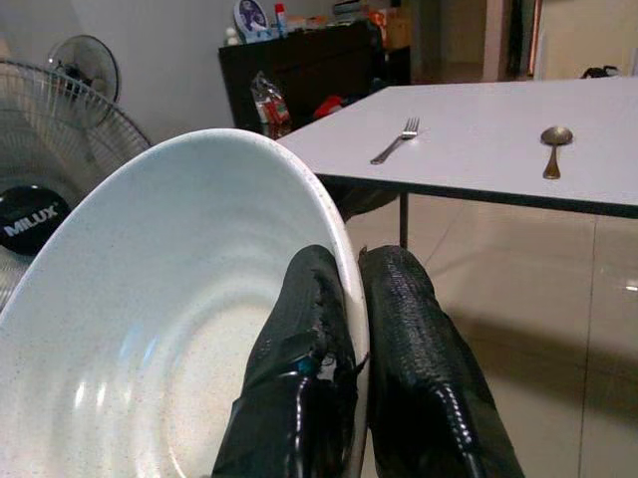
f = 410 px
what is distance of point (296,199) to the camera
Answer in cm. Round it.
11
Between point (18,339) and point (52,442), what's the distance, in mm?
40
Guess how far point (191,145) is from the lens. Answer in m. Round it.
0.13
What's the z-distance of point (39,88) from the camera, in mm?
470
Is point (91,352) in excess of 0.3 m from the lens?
no
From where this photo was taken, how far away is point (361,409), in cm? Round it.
7
